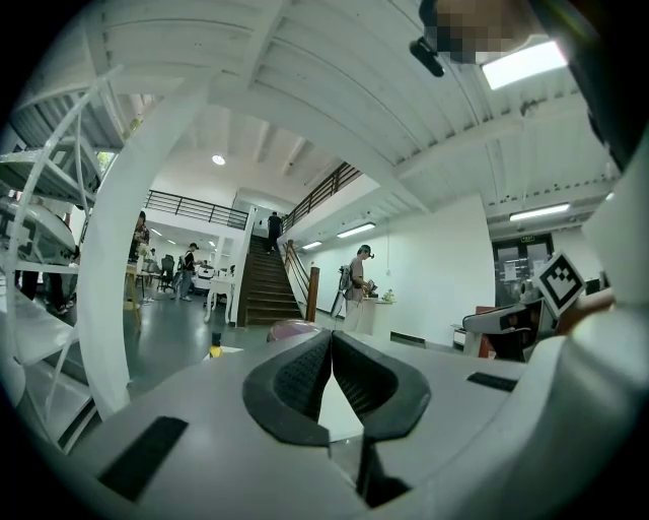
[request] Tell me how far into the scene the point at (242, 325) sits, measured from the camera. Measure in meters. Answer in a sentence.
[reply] The point at (242, 325) has a depth from the camera of 2.33 m.
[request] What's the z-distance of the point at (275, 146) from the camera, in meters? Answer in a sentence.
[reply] The distance from the camera to the point at (275, 146) is 5.38 m.
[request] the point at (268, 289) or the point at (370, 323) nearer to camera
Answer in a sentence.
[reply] From the camera's viewpoint, the closer of the point at (268, 289) and the point at (370, 323) is the point at (370, 323).
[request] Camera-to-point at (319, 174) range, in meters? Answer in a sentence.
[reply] Looking through the camera, the point at (319, 174) is about 6.50 m away.
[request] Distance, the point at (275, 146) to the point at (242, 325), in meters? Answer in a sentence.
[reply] The real-world distance between the point at (275, 146) and the point at (242, 325) is approximately 6.61 m.
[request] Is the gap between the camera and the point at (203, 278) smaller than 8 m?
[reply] yes
